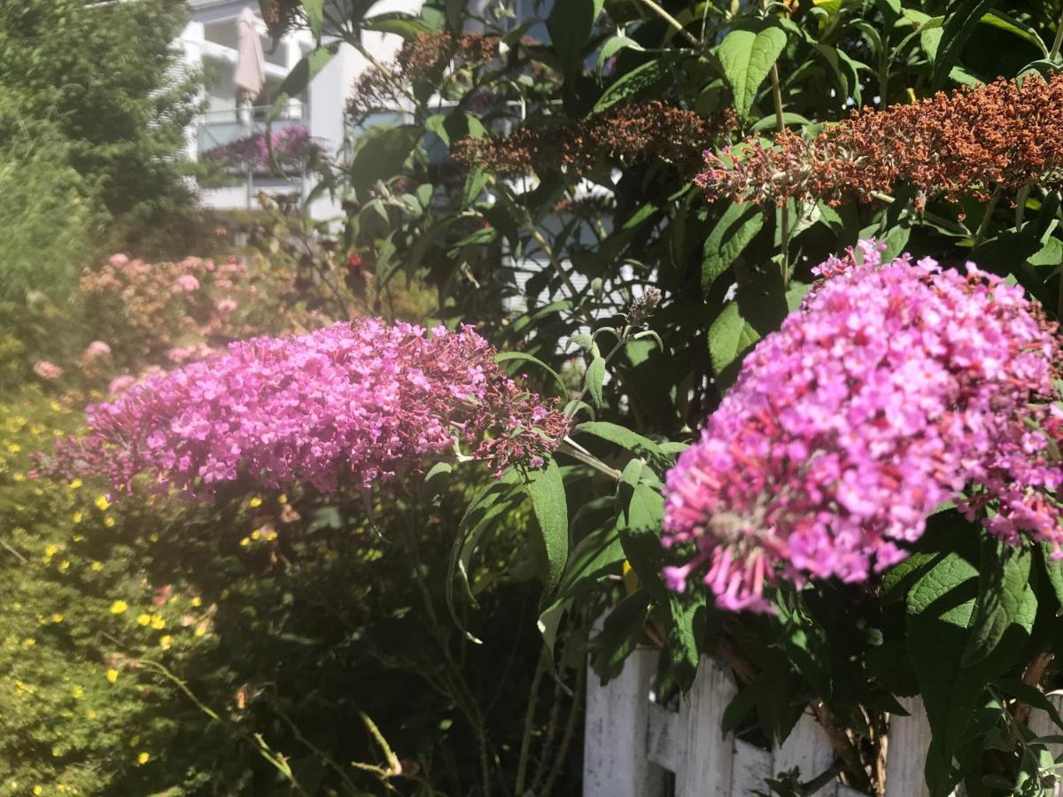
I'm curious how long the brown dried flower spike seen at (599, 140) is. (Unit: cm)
~14.6 cm
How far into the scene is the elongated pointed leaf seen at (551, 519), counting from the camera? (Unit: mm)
~493 mm
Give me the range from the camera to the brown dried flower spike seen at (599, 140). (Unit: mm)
~588 mm
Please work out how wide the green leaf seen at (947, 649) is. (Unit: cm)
~4.5 cm
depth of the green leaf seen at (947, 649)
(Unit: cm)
~46.6 cm
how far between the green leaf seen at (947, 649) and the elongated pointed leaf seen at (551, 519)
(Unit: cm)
~17.1 cm
